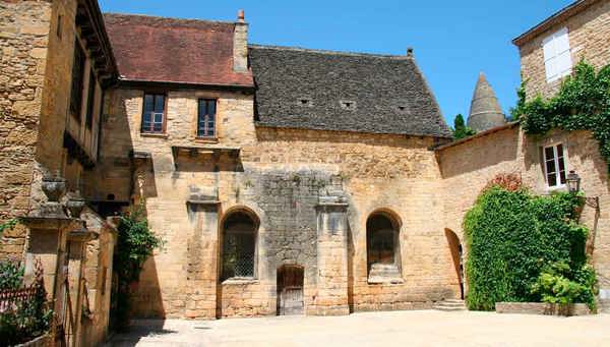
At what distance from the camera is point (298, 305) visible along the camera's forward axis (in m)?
15.9

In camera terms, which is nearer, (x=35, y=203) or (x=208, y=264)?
(x=35, y=203)

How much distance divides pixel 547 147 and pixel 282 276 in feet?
29.0

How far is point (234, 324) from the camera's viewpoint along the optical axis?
1374cm

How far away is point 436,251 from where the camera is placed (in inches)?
686

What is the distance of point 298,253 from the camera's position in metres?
16.0

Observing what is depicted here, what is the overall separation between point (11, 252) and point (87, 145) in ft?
18.9

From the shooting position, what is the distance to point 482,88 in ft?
97.9

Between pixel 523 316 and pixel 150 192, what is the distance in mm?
11231

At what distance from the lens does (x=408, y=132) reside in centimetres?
1778

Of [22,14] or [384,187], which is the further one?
[384,187]

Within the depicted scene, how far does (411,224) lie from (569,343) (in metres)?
8.63

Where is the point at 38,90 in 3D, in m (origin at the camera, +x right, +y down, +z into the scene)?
(-4.90, -1.53, 9.05)

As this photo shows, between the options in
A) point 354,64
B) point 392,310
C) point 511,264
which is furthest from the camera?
point 354,64

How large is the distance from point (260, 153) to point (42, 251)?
9974 millimetres

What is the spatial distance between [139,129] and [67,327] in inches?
360

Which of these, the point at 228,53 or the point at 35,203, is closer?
the point at 35,203

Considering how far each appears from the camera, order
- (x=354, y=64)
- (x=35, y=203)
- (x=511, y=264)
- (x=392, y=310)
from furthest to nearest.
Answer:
(x=354, y=64), (x=392, y=310), (x=511, y=264), (x=35, y=203)

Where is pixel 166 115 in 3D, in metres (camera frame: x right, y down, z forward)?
(-4.52, -1.89, 16.06)

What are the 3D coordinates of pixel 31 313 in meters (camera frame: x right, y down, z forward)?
(-3.65, 1.87, 6.56)

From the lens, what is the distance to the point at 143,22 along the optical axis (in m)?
18.6

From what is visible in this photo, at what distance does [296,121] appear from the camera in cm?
1708

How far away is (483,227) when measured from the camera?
15.2 meters
